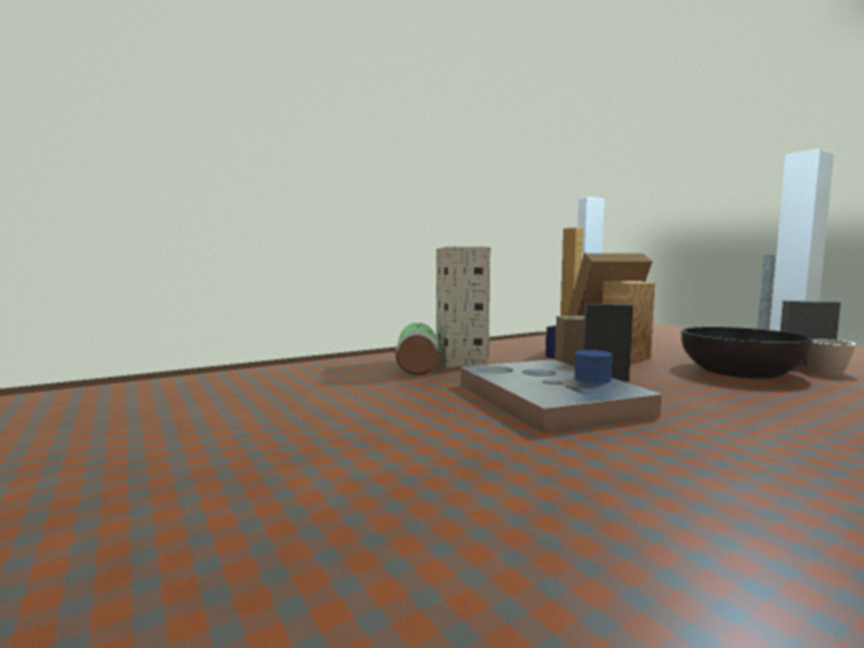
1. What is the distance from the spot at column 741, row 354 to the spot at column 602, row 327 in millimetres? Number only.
197
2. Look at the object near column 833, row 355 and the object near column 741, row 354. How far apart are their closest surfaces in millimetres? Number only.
15
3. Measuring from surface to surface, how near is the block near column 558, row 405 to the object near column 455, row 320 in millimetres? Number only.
98
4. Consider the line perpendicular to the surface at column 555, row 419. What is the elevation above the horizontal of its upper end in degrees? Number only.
0
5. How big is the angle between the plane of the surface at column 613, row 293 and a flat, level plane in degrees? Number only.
90
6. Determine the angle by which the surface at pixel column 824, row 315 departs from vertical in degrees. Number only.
0
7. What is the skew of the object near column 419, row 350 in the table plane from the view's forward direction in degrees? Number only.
1
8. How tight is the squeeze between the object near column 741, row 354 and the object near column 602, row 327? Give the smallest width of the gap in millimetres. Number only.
118
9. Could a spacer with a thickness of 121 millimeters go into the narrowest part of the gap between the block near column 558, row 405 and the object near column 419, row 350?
No
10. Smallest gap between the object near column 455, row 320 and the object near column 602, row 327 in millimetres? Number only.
150
